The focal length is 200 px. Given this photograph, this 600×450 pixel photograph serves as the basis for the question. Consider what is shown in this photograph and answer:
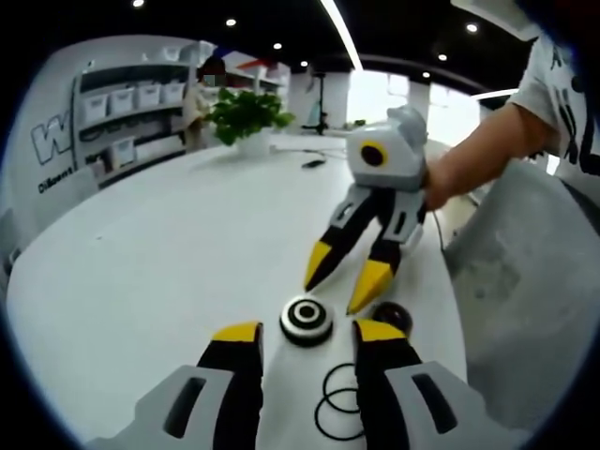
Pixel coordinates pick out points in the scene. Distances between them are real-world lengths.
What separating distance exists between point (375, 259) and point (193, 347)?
172 mm

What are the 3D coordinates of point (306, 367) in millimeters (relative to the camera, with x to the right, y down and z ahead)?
(1, 104, 124)

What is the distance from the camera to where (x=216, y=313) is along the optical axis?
0.161 m

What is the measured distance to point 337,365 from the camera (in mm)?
126

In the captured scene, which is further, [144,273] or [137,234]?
[137,234]

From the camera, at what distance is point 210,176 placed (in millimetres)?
543

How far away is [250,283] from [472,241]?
0.305m

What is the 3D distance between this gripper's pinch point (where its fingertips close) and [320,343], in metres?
0.045

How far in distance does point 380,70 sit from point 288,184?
16.852 ft

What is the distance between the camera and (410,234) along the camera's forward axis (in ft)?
0.513

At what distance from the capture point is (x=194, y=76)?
1.539m

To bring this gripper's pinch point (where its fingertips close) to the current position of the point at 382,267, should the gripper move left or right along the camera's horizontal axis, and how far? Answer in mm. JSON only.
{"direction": "right", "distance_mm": 58}

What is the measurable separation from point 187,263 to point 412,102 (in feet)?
17.037

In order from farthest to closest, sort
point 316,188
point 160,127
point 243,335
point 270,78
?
point 270,78
point 160,127
point 316,188
point 243,335

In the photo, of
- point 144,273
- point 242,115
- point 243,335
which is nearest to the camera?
point 243,335

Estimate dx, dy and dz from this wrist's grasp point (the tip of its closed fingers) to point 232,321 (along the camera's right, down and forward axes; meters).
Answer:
(-0.069, 0.024, 0.042)

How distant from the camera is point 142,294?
16.2 cm

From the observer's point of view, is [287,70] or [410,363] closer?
[410,363]

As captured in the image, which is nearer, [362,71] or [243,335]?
[243,335]

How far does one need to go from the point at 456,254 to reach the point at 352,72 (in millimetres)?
5290

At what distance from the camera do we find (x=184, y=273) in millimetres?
202

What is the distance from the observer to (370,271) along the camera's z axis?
153 millimetres

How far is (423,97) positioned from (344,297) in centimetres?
524.4

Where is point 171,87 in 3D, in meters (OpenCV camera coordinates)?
(-1.440, -1.527, 1.355)

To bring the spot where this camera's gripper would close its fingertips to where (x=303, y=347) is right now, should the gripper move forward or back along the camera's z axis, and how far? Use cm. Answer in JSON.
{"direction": "forward", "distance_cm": 2.5}

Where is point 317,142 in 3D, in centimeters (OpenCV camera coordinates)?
(7.9, -55.9, 119.9)

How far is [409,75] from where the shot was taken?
3.203 metres
